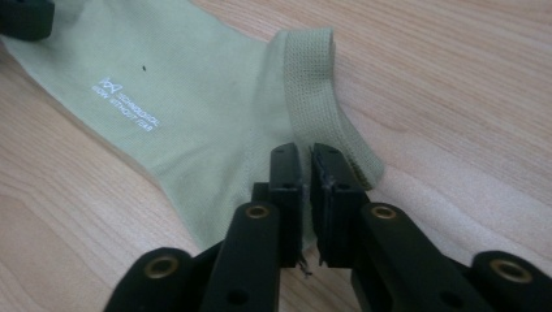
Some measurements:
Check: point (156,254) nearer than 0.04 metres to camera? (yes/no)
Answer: no
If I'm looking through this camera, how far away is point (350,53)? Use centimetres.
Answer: 13.6 centimetres
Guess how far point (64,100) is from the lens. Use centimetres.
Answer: 13.8 centimetres
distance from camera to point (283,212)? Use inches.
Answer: 3.0 inches
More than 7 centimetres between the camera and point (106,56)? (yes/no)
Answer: yes
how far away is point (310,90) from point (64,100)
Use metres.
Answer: 0.122 metres
